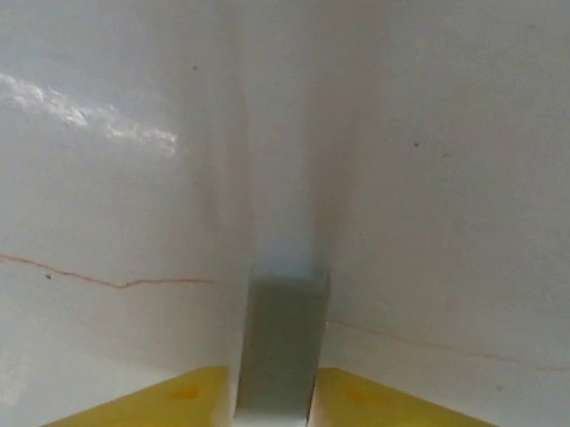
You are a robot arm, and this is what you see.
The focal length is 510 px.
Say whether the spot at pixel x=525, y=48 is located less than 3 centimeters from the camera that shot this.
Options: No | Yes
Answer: No
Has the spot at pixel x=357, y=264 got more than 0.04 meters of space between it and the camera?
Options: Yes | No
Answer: Yes
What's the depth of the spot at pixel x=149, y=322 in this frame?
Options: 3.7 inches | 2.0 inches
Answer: 3.7 inches
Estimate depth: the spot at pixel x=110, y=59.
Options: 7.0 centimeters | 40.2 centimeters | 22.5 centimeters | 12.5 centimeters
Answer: 7.0 centimeters
